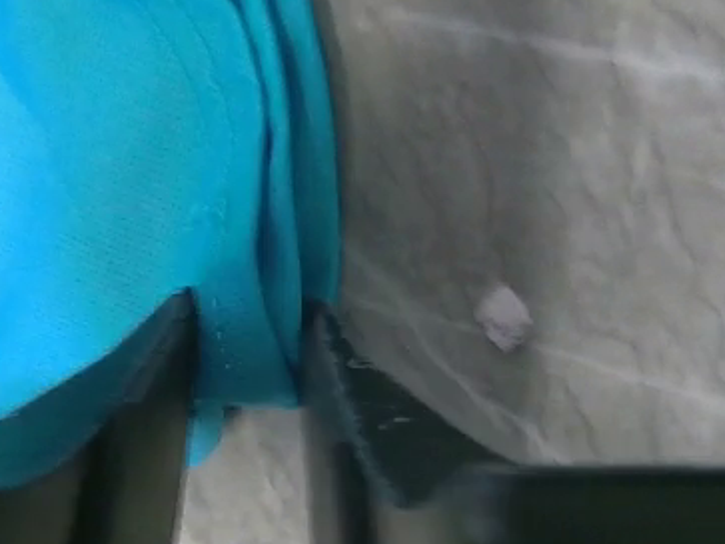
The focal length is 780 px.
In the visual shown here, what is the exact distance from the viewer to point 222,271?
15.1 cm

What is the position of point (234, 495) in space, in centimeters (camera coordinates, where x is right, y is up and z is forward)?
(-2.8, -4.8, 17.1)

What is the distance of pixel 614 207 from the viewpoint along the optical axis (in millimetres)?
136

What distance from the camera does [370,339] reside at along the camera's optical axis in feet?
0.507

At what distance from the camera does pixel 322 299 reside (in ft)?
0.496

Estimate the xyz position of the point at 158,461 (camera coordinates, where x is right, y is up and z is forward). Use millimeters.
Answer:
(-28, -26, 106)

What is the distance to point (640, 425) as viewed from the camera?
0.141 meters

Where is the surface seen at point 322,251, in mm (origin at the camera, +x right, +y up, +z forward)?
(-8, 4, 150)

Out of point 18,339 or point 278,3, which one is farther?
point 18,339

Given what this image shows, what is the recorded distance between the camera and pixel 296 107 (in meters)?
0.145

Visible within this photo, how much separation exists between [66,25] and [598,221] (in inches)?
4.44

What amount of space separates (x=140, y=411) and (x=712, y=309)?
3.69 inches

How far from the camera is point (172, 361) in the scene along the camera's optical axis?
0.381 feet

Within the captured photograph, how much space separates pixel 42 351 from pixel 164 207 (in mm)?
49

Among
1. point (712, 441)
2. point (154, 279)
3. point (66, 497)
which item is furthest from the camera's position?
point (154, 279)

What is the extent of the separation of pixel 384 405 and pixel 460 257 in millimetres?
57

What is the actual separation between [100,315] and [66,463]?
0.342 ft

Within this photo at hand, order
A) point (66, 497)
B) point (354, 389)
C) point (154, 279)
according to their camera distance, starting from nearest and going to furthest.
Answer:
1. point (66, 497)
2. point (354, 389)
3. point (154, 279)

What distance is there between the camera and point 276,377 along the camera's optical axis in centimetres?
15.3

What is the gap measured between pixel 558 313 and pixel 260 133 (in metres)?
0.063

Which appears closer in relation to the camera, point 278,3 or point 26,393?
point 278,3

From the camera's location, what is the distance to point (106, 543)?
0.076m
